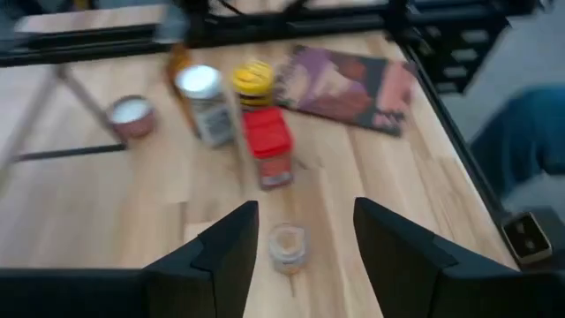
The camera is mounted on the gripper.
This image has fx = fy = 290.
[request] Which sideways direction should the gripper take to stay clear of the yellow-topped jar at [253, 74]?
[reply] right
[request] Answer left or right: which side of the hand is the small saffron jar at [267, 133] on in the photo?
[reply] left
[request] If someone slid the yellow-topped jar at [253, 74] over to the small saffron jar at [267, 133], would it travel up or down in the frame?
[reply] down
